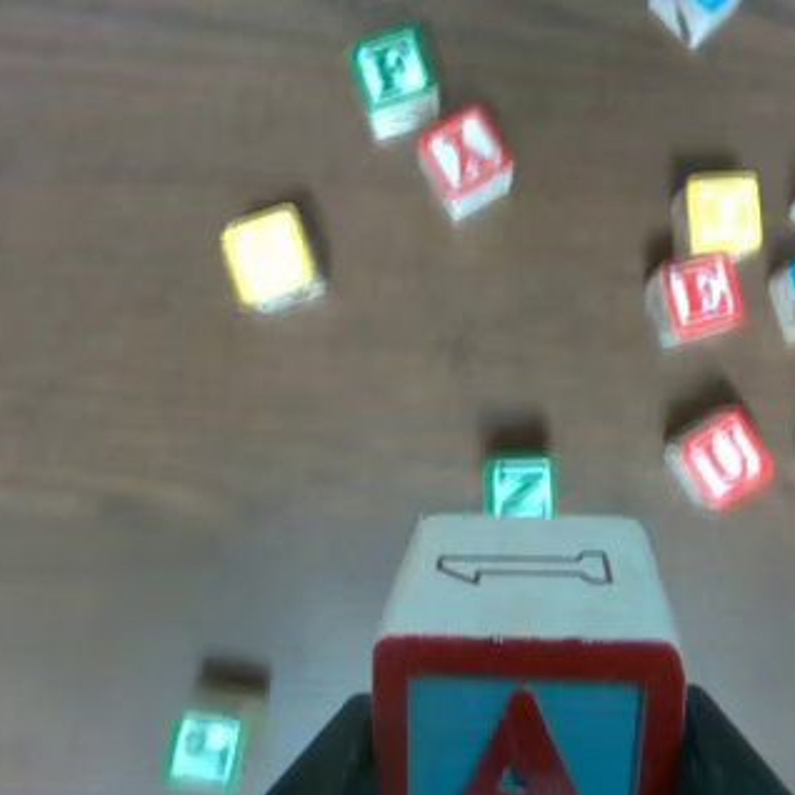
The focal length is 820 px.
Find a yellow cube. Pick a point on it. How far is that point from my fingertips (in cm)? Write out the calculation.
Where the fingertips would meet: pixel (500, 738), depth ≈ 9.5 cm
Yellow cube: pixel (271, 263), depth ≈ 32.7 cm
Forward = object depth - fingertip depth = 32.7 - 9.5 = 23.2 cm
Right of the fingertips ≈ -9.5 cm
Down from the fingertips ≈ -10.9 cm
Straight-line distance = √(forward² + right² + down²) = √(23.2² + (-9.5)² + (-10.9)²) = 27.3 cm
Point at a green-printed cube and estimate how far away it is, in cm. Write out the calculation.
Location: (521, 491)
Opposite edges: (486, 488), (553, 488)
Size in the image = 553 - 486 = 67 px
Physical size ≈ 2.7 cm
Depth = focal length × physical size / size in the image = 820 × 2.7 / 67 = 33.0 cm
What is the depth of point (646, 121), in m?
0.36
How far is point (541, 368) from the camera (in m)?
0.36
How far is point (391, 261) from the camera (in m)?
0.36
